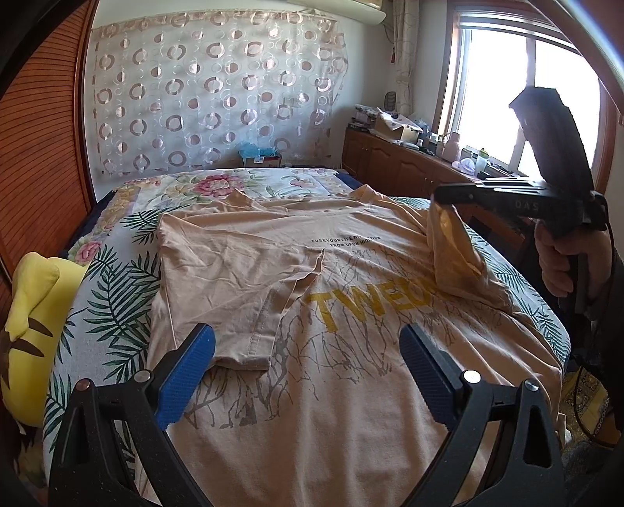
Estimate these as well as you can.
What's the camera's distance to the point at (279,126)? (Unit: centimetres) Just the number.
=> 183.0
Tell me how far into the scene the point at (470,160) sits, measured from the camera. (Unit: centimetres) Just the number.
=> 119.9
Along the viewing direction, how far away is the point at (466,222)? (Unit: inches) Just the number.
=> 46.6
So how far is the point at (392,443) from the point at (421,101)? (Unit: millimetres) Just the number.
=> 2331
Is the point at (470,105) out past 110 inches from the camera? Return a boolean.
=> False
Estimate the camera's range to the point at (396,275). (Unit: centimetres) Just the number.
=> 26.9
